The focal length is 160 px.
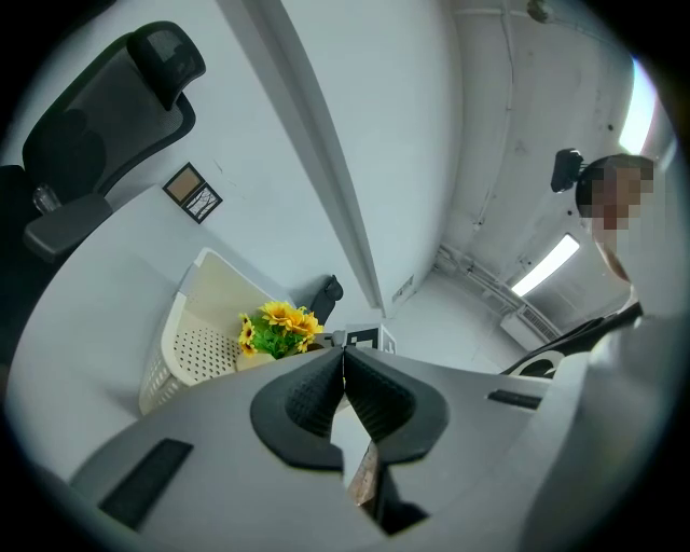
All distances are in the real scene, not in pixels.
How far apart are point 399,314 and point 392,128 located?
2.87 meters

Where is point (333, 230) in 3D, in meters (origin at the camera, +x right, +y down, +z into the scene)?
(-0.073, -0.291, 1.092)

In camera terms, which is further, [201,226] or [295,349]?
[201,226]

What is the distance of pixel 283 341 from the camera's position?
25.9 centimetres

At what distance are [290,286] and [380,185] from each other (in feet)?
2.97

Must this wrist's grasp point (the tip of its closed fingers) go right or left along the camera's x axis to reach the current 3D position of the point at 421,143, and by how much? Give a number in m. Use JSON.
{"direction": "right", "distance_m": 0.523}

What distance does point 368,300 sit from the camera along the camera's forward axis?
223.8 cm

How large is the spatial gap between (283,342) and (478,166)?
226.1 centimetres

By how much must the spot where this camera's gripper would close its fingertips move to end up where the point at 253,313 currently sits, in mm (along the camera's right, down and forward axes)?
(-204, 35, 212)

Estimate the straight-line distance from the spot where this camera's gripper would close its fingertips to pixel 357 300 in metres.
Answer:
1.95

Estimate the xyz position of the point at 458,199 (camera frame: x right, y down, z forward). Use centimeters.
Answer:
(148.3, -94.4, 175.5)

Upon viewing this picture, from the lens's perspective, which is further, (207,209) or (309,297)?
(309,297)

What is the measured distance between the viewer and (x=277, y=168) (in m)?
0.64

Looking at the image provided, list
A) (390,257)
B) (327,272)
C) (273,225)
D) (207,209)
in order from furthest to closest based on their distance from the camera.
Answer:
(390,257), (327,272), (273,225), (207,209)

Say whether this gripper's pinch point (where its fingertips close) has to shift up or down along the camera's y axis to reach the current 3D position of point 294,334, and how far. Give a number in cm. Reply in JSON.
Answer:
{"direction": "down", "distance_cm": 5.4}

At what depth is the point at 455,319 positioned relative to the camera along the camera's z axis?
2.59 meters

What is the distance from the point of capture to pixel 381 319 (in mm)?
2988

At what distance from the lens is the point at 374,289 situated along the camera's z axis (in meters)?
2.06

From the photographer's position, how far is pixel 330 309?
4.858ft

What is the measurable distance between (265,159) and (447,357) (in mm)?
3350

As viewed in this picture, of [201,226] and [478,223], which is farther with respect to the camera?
[478,223]

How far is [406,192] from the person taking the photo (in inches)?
44.03

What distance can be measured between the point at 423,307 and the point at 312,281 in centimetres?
246.5

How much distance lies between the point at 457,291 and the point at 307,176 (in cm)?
330.0

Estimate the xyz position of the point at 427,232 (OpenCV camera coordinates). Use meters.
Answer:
(1.023, -0.497, 1.848)

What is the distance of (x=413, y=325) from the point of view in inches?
109.38

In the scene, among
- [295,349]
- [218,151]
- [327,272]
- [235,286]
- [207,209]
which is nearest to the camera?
[295,349]
